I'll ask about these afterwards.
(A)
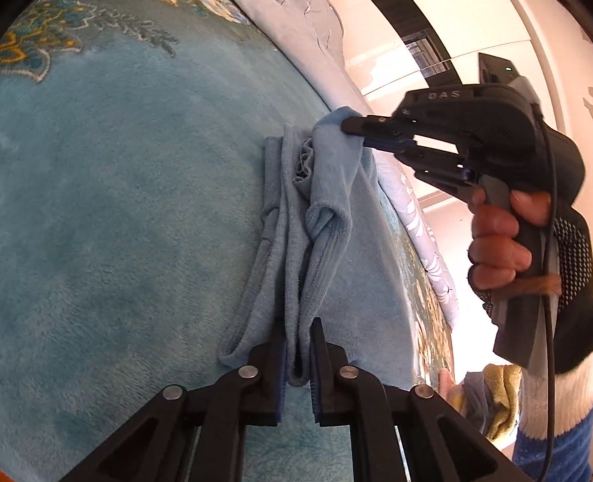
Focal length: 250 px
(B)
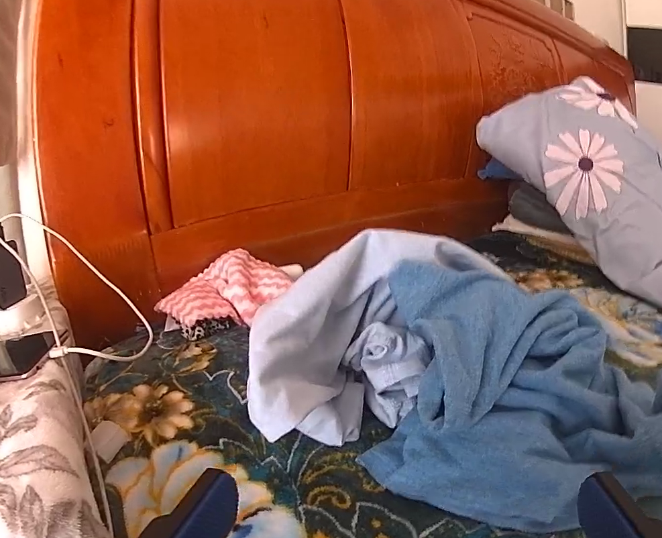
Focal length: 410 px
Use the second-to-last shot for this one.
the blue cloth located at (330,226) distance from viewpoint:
0.133 meters
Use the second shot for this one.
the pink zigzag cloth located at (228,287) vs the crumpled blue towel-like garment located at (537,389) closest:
the crumpled blue towel-like garment
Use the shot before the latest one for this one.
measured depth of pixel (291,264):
0.125 meters
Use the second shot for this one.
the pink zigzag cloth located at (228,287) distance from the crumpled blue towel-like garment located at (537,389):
0.336 meters
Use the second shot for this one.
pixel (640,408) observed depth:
0.203 meters
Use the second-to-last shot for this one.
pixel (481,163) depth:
0.130 meters
